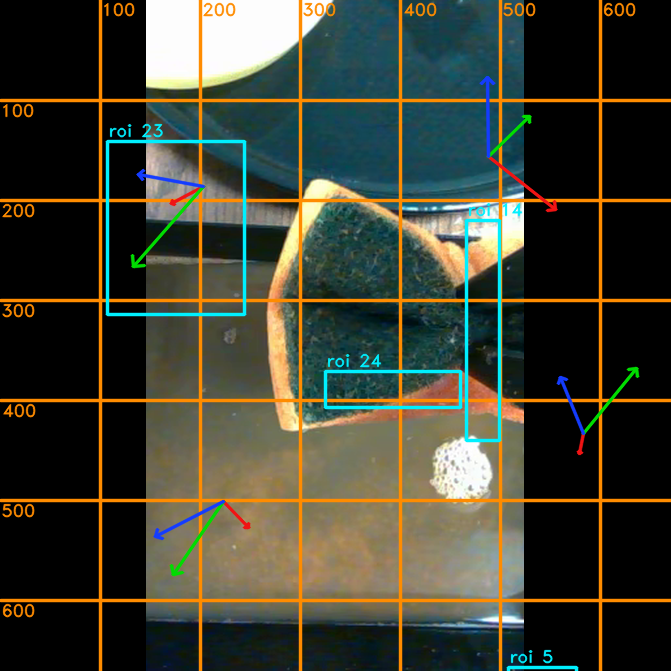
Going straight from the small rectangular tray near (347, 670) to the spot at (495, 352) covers 17.1 cm.
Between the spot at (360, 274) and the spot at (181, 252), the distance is 14.3 cm.
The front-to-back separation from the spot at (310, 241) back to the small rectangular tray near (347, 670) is 9.2 cm.
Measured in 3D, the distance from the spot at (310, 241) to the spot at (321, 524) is 16.4 cm.
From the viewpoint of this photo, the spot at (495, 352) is 7.2 cm away.
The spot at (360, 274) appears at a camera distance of 8.5 cm.
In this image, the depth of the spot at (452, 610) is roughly 20.7 cm.
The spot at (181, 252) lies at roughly 20.1 cm from the camera.
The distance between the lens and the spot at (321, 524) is 20.5 cm.
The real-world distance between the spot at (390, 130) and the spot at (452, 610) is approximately 24.1 cm.
